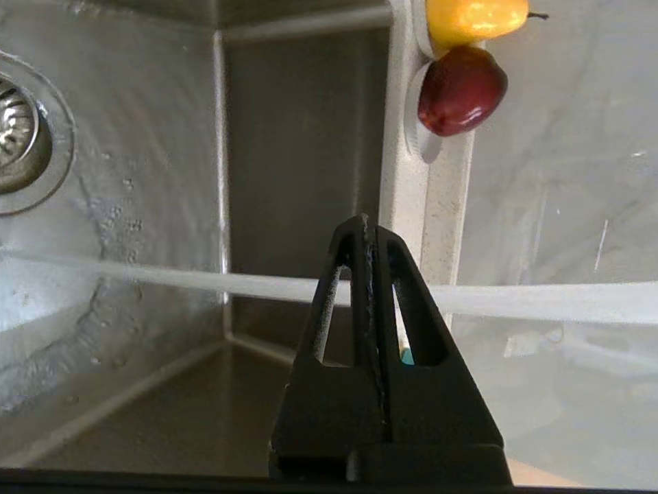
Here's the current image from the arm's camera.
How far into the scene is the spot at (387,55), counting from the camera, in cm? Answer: 45.2 cm
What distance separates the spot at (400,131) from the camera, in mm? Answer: 465 mm
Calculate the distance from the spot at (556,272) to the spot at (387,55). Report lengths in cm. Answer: 31.2 cm
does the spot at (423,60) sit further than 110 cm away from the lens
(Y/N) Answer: N
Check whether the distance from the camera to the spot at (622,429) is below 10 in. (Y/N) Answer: N
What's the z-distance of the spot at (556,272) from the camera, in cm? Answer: 52.3 cm
